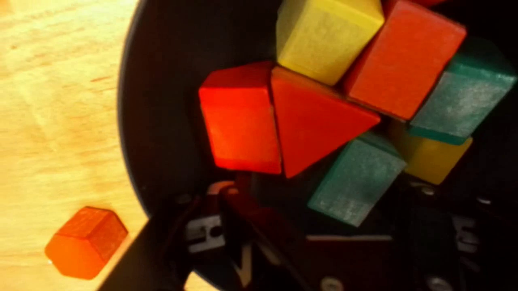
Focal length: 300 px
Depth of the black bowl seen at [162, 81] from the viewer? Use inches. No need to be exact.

4 inches.

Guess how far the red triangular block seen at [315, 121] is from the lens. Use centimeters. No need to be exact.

11 centimeters.

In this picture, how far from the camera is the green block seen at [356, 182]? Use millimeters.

128 millimeters.

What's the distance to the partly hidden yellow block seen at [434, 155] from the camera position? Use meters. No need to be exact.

0.12 meters.

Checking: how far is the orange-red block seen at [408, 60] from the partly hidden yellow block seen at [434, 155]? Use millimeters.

46 millimeters.

